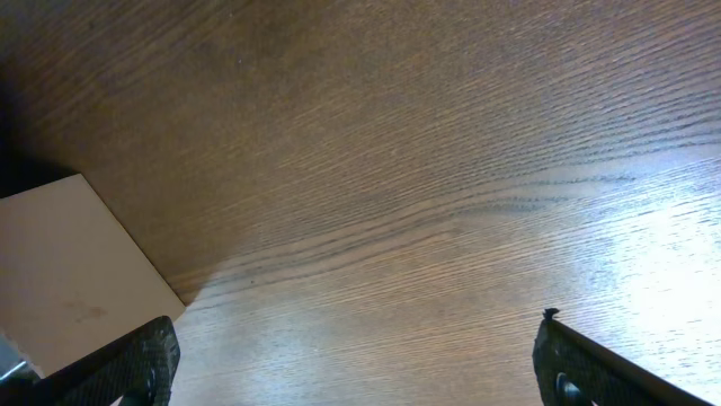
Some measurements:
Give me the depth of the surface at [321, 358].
11.7 inches
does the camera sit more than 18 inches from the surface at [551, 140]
no
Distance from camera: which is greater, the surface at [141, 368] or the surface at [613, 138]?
the surface at [613, 138]
